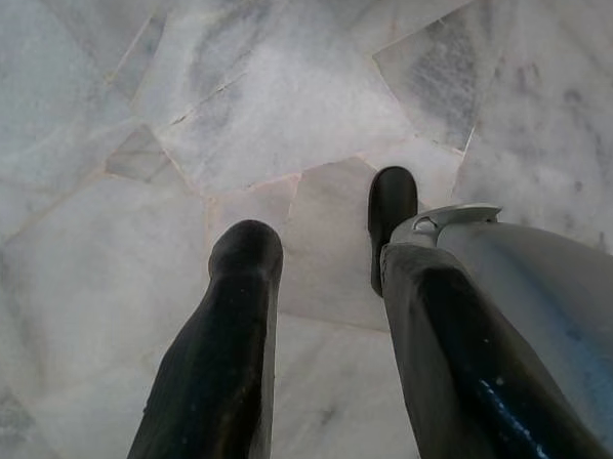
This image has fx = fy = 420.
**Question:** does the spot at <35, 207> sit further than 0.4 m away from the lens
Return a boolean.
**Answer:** true

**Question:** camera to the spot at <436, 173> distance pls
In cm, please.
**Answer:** 59.8 cm

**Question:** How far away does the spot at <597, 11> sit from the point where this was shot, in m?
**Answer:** 0.572 m

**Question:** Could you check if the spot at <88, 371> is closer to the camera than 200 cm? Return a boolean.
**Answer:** true

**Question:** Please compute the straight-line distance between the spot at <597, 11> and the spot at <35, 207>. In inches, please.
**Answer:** 33.7 in

